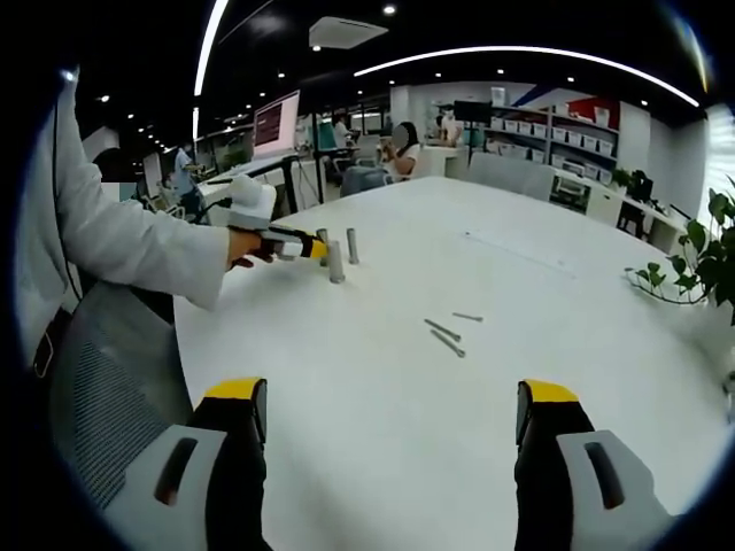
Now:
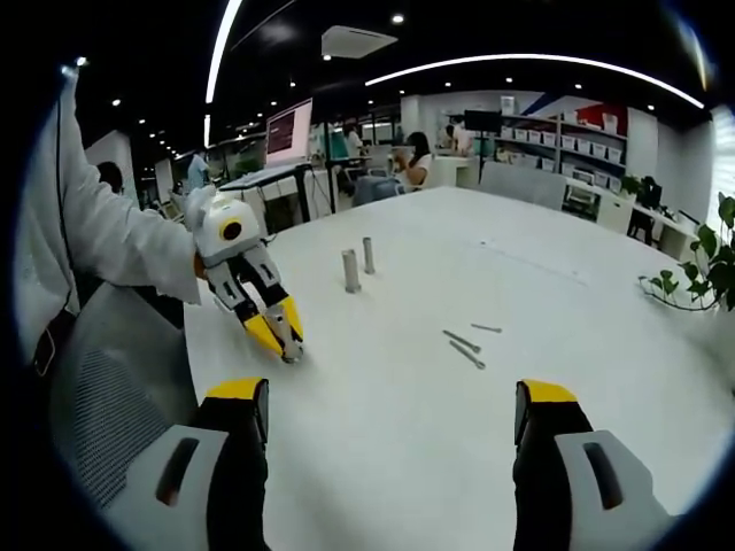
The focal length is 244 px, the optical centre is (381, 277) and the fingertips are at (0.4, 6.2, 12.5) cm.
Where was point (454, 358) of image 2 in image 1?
[436, 347]
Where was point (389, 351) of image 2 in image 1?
[372, 341]
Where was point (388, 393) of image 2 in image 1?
[371, 382]
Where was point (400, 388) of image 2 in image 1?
[382, 377]
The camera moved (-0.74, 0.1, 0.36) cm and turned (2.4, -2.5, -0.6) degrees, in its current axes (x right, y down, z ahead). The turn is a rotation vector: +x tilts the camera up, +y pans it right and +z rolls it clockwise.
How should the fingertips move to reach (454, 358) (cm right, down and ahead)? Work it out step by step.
Match in image 1: (436, 347)
Lens distortion: small
With the camera's turn undone = (436, 347) rotated by (-2.4, 2.5, 0.6) degrees = (447, 360)
Shift in x = 447 - 454 = -7 px, too small to triangulate
Depth by eye ≈ 25.1 cm
Right of the camera ≈ 8.1 cm
Down from the camera ≈ 8.9 cm
From the fingertips = (right, down, depth) - fingertips = (8.1, 8.9, 25.1) - (0.4, 6.2, 12.5) = (7.7, 2.7, 12.6) cm
Would closing now pinch that exact spot? no
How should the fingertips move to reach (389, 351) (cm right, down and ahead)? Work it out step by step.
Match in image 1: (372, 341)
Lens distortion: small
With the camera's turn undone = (372, 341) rotated by (-2.4, 2.5, 0.6) degrees = (382, 352)
Shift in x = 382 - 389 = -7 px, too small to triangulate
Depth by eye ≈ 26.8 cm
Right of the camera ≈ 1.0 cm
Down from the camera ≈ 8.4 cm
From the fingertips = (right, down, depth) - fingertips = (1.0, 8.4, 26.8) - (0.4, 6.2, 12.5) = (0.6, 2.2, 14.3) cm
Would closing now pinch that exact spot? no
